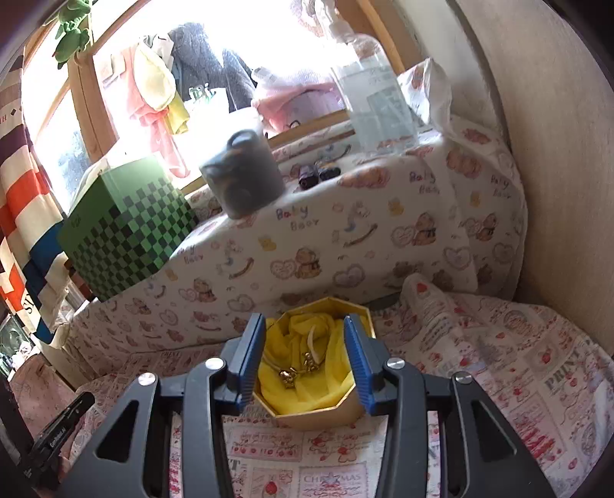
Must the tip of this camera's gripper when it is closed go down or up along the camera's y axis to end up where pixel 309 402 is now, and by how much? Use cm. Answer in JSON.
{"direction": "down", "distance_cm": 7.1}

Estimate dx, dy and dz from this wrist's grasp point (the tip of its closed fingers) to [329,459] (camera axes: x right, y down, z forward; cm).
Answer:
(1.7, 11.6, 0.1)

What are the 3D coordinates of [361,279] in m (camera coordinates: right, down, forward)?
(0.062, 0.023, 0.253)

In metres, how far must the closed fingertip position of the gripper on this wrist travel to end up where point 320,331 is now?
0.10

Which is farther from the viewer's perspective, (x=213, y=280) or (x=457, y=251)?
(x=213, y=280)

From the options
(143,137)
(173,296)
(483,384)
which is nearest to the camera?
(483,384)

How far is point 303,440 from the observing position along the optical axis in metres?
0.15

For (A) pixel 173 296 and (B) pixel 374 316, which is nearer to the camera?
(B) pixel 374 316

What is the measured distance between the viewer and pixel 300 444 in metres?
0.15

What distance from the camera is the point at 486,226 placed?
217mm

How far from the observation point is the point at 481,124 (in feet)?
0.61

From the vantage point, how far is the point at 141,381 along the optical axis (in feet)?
0.20

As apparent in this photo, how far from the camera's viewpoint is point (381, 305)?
26.0 centimetres

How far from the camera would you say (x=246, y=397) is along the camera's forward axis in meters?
0.07

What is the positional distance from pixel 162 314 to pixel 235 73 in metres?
0.61

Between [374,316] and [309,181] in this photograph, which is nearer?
[309,181]

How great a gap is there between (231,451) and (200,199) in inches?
12.93

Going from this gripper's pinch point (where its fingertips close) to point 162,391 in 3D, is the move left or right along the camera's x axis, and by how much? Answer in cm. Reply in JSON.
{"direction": "left", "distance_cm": 5.2}

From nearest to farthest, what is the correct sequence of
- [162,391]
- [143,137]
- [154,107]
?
1. [162,391]
2. [154,107]
3. [143,137]

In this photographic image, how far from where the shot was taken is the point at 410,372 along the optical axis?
7.0cm

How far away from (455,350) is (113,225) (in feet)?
1.15

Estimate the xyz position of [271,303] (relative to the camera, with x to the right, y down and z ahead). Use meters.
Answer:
(-0.041, 0.053, 0.274)

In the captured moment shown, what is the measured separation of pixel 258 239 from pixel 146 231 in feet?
0.44

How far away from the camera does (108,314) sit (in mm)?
307

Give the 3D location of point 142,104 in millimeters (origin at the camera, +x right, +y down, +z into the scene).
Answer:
(-476, -455, 450)

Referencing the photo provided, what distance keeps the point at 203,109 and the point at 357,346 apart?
0.77m

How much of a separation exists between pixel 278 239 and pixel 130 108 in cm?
69.6
